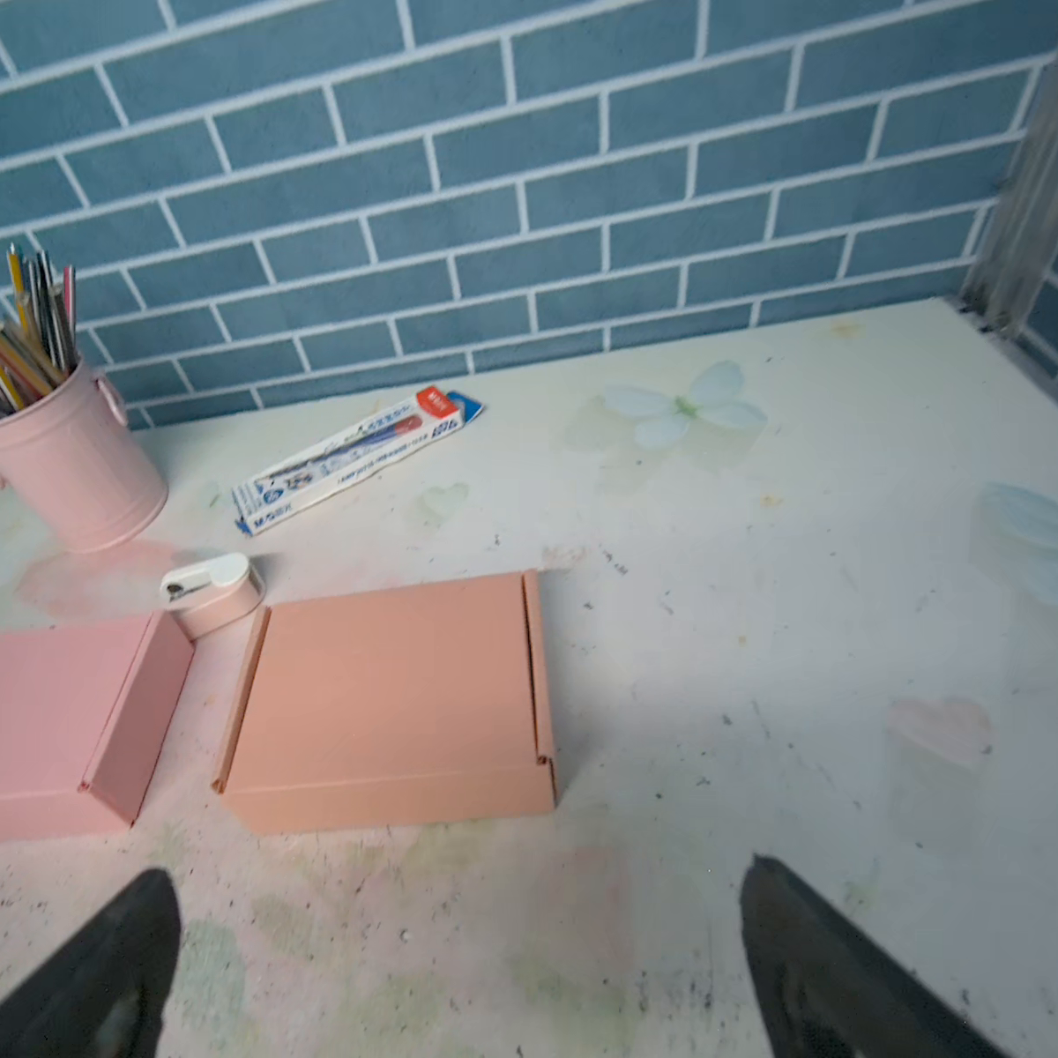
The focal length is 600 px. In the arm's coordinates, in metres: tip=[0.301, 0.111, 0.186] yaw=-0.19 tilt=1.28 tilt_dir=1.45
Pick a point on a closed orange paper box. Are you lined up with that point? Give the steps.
Closed orange paper box: pixel (390, 702)
Spot straight below the gripper: below the picture
Gap right in the picture ≈ -0.056 m
Gap up in the picture ≈ 0.127 m
Picture right, in the arm's axes = (cos(yaw), sin(yaw)) = (cos(-0.19), sin(-0.19)) = (0.982, -0.189)
Picture up, in the arm's axes = (-sin(yaw), cos(yaw)) = (0.189, 0.982)
Move = gap right × picture right + gap up × picture up = -0.056 × (0.982, -0.189) + 0.127 × (0.189, 0.982) = (-0.031, 0.135) m
New position = tip + move = (0.301, 0.111) + (-0.031, 0.135) = (0.270, 0.246) m
Distance to move = √((-0.031)² + 0.135²) = 0.139 m
Lined up (within 0.02 m)? 0.139 ≥ 0.02, so no
